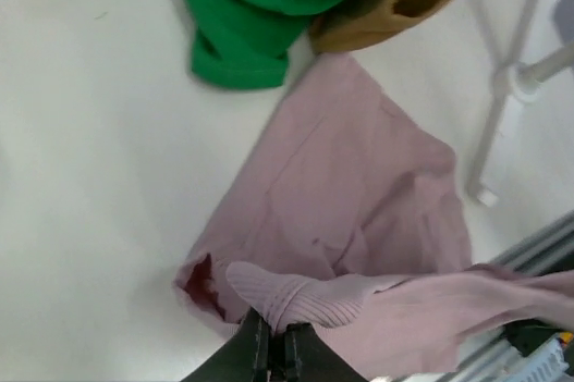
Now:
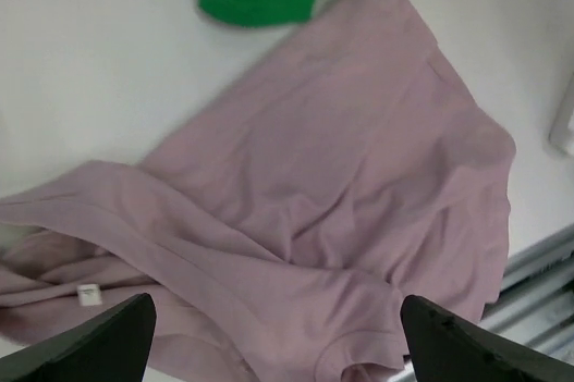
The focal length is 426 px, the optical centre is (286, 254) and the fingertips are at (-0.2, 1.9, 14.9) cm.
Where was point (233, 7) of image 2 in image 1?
[224, 73]
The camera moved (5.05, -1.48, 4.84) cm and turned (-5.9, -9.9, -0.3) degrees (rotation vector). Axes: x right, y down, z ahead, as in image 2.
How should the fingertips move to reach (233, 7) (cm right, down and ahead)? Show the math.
Same point in image 1: (224, 73)
Lens distortion: small
With the camera's turn undone = (224, 73) rotated by (5.9, 9.9, 0.3) degrees = (298, 21)
Disparity in x = 298 - 233 = 65 px
Pixels from centre = 298 - 286 = 12 px
Depth = (focal length · move right - pixels from centre · move ahead) / disparity = (426 · 5.05 - 12 · 4.84) / 65 = (2151.3 - 58.08) / 65 = 2093.22 / 65 = 32.2 cm
Right of the camera ≈ -4.1 cm
Down from the camera ≈ -18.9 cm
From the fingertips = (right, down, depth) - fingertips = (-4.1, -18.9, 32.2) - (-0.2, 1.9, 14.9) = (-3.9, -20.8, 17.3) cm
If I closed now, would that point be between the fingertips? no
